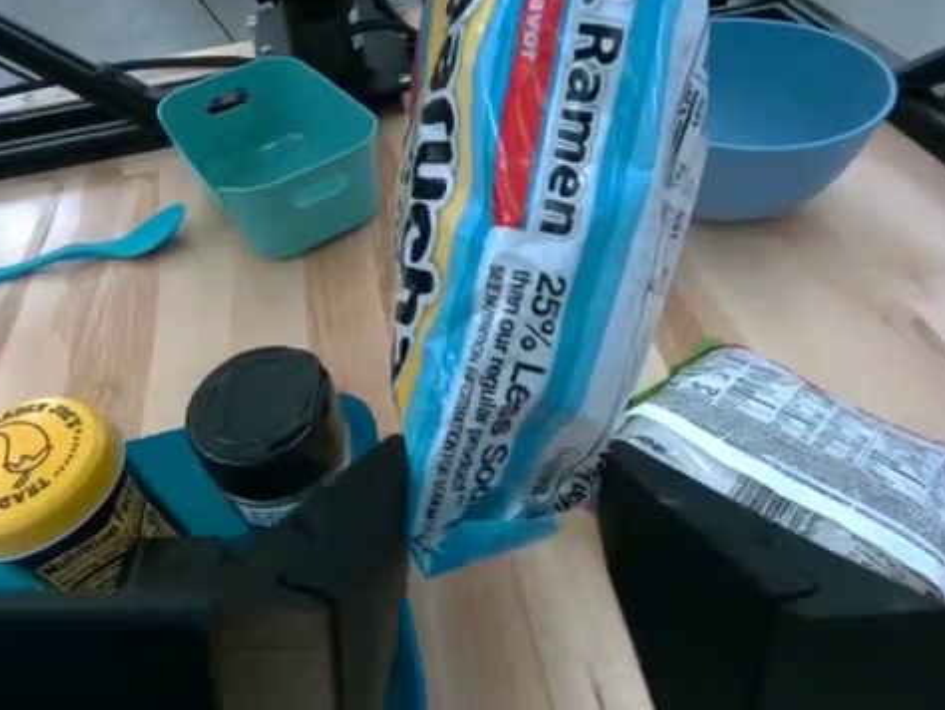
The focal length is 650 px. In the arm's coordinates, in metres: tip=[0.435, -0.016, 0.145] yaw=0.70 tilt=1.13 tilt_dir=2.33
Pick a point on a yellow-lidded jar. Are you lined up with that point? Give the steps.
Yellow-lidded jar: at (18, 481)
Where the gripper would land, going straight down: (509, 464)
Gap right in the image ≈ -0.132 m
Gap up in the image ≈ 0.033 m (as if seen from straight overhead; perspective puts the point's pixel below the landing spot)
Image right, in the arm's axes = (cos(yaw), sin(yaw)) = (cos(0.70), sin(0.70)) = (0.765, 0.644)
Image up, in the arm's axes = (-sin(yaw), cos(yaw)) = (-0.644, 0.765)
Move = gap right × image right + gap up × image up = -0.132 × (0.765, 0.644) + 0.033 × (-0.644, 0.765) = (-0.122, -0.060) m
New position = tip + move = (0.435, -0.016) + (-0.122, -0.060) = (0.313, -0.076) m
Length of the move = √((-0.122)² + (-0.060)²) = 0.136 m
Lined up (within 0.02 m)? 0.136 ≥ 0.02, so no
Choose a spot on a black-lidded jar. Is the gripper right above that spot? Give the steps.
Black-lidded jar: at (266, 415)
Where the gripper would land, going straight down: (509, 464)
Gap right in the image ≈ -0.068 m
Gap up in the image ≈ 0.054 m
Image right, in the arm's axes = (cos(yaw), sin(yaw)) = (cos(0.70), sin(0.70)) = (0.765, 0.644)
Image up, in the arm's axes = (-sin(yaw), cos(yaw)) = (-0.644, 0.765)
Move = gap right × image right + gap up × image up = -0.068 × (0.765, 0.644) + 0.054 × (-0.644, 0.765) = (-0.087, -0.002) m
New position = tip + move = (0.435, -0.016) + (-0.087, -0.002) = (0.348, -0.018) m
Length of the move = √((-0.087)² + (-0.002)²) = 0.087 m
Lined up (within 0.02 m)? 0.087 ≥ 0.02, so no
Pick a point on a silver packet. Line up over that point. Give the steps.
Silver packet: at (826, 461)
Where the gripper would land, going straight down: (509, 464)
Gap right in the image ≈ 0.111 m
Gap up in the image ≈ 0.068 m
Image right, in the arm's axes = (cos(yaw), sin(yaw)) = (cos(0.70), sin(0.70)) = (0.765, 0.644)
Image up, in the arm's axes = (-sin(yaw), cos(yaw)) = (-0.644, 0.765)
Move = gap right × image right + gap up × image up = 0.111 × (0.765, 0.644) + 0.068 × (-0.644, 0.765) = (0.041, 0.124) m
New position = tip + move = (0.435, -0.016) + (0.041, 0.124) = (0.476, 0.108) m
Length of the move = √(0.041² + 0.124²) = 0.131 m
Lined up before moving (within 0.02 m)? 0.131 ≥ 0.02, so no
